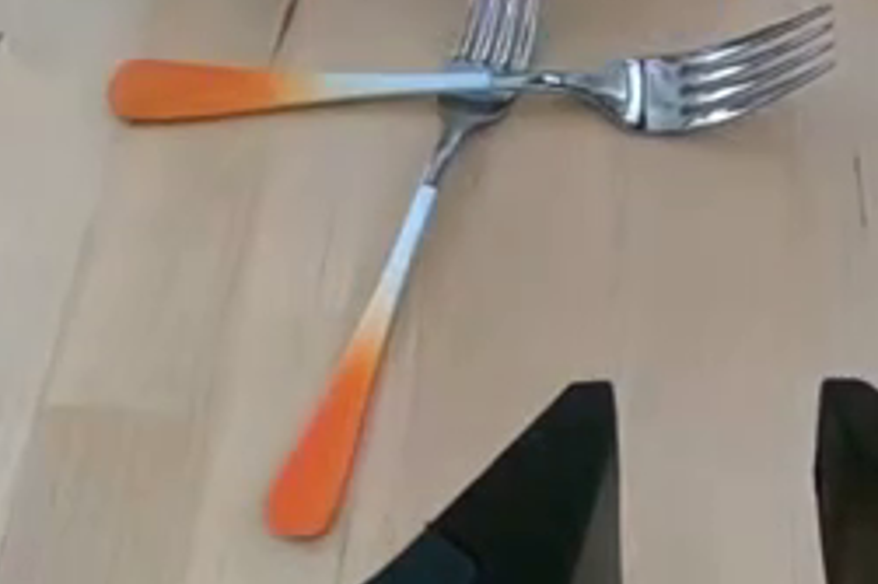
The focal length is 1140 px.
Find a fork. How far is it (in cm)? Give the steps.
Position in the image: (687, 92)
Edges: (132, 119), (833, 63)
Span in pixels = √((833 - 132)² + (119 - 63)²) = 703 px
Actual span ≈ 19.8 cm
Depth = focal length × actual span / span in pixels = 1140 × 19.8 / 703 = 32.1 cm
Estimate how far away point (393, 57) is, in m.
0.328
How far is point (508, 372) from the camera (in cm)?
28.3
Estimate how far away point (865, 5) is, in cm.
32.9
